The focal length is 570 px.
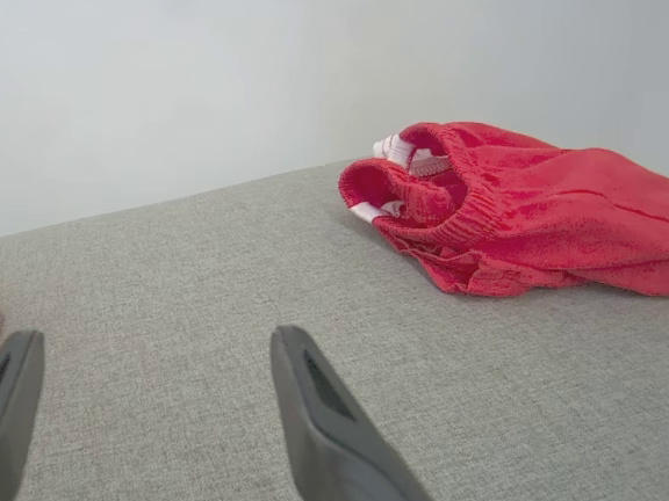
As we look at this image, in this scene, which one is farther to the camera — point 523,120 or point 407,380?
point 523,120

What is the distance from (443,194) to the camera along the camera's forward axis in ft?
1.010

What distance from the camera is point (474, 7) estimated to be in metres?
0.683

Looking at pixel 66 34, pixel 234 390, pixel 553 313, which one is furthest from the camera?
pixel 66 34

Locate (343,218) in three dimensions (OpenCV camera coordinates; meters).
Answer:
(0.004, -0.021, 0.387)

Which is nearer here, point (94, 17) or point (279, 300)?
point (279, 300)

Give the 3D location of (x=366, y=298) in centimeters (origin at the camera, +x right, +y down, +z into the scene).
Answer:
(1.5, 2.4, 29.9)

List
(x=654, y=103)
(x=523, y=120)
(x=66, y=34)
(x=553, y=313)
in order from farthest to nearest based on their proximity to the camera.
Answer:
(x=654, y=103) → (x=523, y=120) → (x=66, y=34) → (x=553, y=313)

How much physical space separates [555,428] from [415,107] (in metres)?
0.519

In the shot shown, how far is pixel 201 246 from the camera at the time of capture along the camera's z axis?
35.0 centimetres

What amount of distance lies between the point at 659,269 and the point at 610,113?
56.4cm

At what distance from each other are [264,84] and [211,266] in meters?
0.340

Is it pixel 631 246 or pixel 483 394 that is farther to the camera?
pixel 631 246

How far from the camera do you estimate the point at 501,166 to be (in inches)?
13.99

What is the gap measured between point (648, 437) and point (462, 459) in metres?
0.067

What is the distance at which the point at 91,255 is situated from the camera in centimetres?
34.3

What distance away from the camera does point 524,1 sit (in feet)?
2.314

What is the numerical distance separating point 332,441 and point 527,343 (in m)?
0.207

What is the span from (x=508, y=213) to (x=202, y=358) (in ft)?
0.511

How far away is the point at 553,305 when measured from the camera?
0.302 m

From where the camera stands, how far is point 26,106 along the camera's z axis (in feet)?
1.695

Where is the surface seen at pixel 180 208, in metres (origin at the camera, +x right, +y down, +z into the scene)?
(-0.115, -0.034, 0.425)

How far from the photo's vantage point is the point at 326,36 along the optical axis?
625 mm
